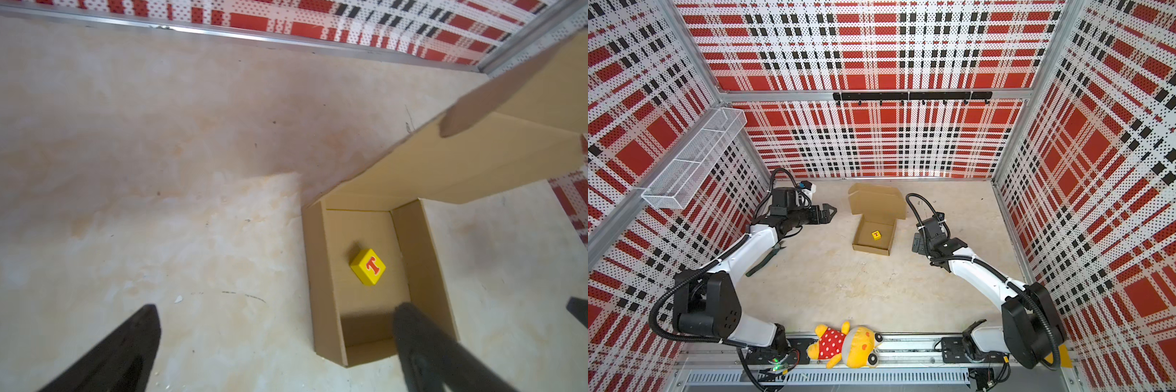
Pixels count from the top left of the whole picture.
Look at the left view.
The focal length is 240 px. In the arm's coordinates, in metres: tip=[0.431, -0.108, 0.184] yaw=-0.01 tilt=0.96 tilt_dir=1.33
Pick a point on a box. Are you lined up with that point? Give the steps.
Box: at (323, 285)
Going straight down, the gripper lands at: (220, 313)
Gap right in the picture: about 0.098 m
Gap up in the picture: about 0.024 m
Picture right, in the arm's axes = (cos(yaw), sin(yaw)) = (cos(-0.01), sin(-0.01)) = (1.000, -0.010)
Picture up, in the arm's axes = (-sin(yaw), cos(yaw)) = (0.010, 1.000)
Move = gap right * picture right + gap up * picture up = 0.098 * (1.000, -0.010) + 0.024 * (0.010, 1.000) = (0.098, 0.023) m
Target = tip + move = (0.431, -0.108) + (0.098, 0.023) = (0.529, -0.085) m
Distance to move = sqrt(0.098^2 + 0.023^2) = 0.101 m
Lined up (within 0.02 m)? 0.101 >= 0.02, so no
